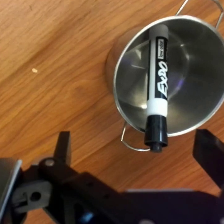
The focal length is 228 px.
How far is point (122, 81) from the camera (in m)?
0.243
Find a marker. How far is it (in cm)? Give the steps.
Pixel: (157, 77)
Edges: (147, 88), (167, 88)
Size in pixels = 167 - 147 = 20 px
Real size ≈ 1.6 cm
Distance from the camera = focal length · real size / size in pixels = 228 · 1.6 / 20 = 18.2 cm
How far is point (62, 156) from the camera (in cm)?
12.3
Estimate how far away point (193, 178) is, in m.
0.290
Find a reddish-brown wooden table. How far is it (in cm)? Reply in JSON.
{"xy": [18, 93], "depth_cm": 24.3}
